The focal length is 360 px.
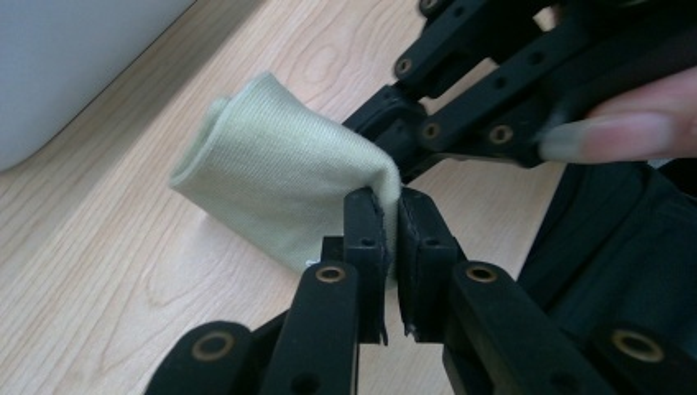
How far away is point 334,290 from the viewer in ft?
0.201

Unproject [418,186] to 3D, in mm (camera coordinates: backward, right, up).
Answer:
(-167, 32, 5)

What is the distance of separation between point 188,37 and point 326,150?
134 mm

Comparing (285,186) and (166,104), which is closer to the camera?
(285,186)

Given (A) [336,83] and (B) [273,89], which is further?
(A) [336,83]

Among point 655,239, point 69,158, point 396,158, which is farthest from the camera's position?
point 655,239

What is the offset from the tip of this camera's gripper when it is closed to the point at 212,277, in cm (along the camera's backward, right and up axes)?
(-3.2, -6.5, -2.5)

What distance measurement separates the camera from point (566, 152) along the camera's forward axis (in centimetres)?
8.8

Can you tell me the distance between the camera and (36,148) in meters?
0.144

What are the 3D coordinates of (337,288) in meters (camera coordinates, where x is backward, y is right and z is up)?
(-0.062, -0.002, -0.016)

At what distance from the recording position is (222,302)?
0.144 m

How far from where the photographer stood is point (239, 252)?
5.89 inches

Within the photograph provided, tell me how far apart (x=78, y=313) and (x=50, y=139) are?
73 millimetres

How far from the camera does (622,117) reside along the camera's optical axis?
7.8 centimetres

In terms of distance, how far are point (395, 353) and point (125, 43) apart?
0.567 ft

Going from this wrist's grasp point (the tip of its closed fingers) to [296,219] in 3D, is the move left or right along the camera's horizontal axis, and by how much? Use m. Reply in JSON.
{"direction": "left", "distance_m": 0.023}

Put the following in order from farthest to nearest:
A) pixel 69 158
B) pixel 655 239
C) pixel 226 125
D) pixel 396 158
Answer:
1. pixel 655 239
2. pixel 69 158
3. pixel 396 158
4. pixel 226 125

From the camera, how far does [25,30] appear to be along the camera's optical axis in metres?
0.111

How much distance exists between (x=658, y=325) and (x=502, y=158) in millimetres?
210

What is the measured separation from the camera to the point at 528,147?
9.4 centimetres

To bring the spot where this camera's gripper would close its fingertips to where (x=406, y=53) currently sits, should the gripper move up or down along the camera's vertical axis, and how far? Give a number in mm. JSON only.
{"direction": "up", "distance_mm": 59}

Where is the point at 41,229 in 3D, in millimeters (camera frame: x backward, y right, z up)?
(-142, -123, -13)

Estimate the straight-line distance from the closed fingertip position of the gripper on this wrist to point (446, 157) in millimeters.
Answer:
31

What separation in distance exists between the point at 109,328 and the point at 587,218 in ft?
0.923

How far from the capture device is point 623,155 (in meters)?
0.079

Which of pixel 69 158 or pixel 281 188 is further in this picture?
pixel 69 158

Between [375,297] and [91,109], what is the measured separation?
158 millimetres
